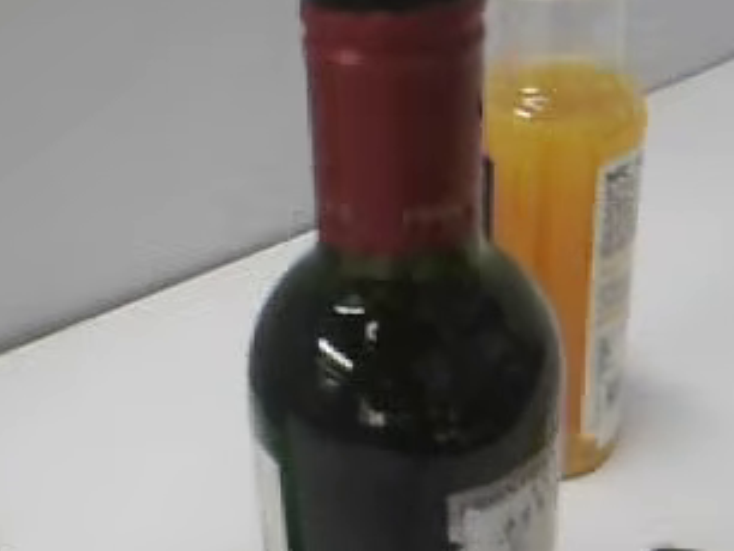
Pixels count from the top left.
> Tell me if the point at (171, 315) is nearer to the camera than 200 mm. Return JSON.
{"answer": false}
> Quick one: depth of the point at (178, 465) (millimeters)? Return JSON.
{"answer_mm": 395}
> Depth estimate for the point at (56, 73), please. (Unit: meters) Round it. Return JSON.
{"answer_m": 0.46}
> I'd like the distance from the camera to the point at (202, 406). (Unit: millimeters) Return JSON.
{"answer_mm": 426}
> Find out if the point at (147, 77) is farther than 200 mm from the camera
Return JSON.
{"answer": true}
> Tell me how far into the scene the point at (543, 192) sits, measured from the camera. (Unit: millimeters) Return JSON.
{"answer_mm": 346}
